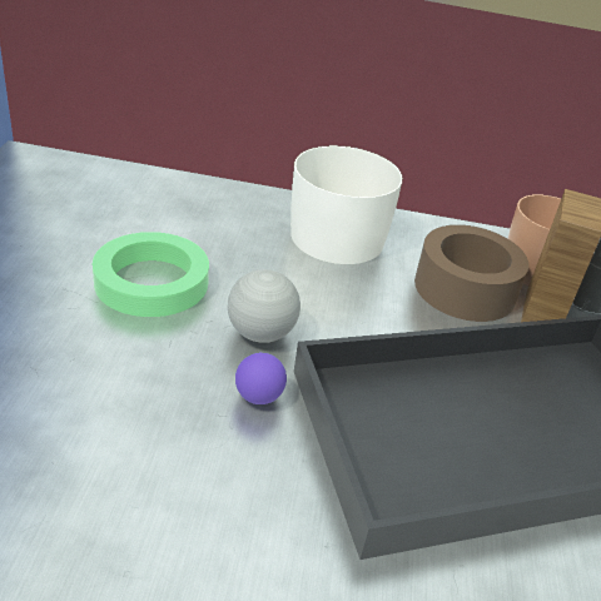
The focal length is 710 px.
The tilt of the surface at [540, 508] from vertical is 0 degrees.
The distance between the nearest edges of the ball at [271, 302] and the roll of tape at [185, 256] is 1.6 inches.
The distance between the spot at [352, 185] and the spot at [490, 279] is 8.8 inches.
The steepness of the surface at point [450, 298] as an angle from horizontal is 90 degrees.
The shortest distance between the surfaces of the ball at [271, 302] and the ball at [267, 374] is 1.2 inches.
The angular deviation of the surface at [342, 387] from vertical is 90 degrees.
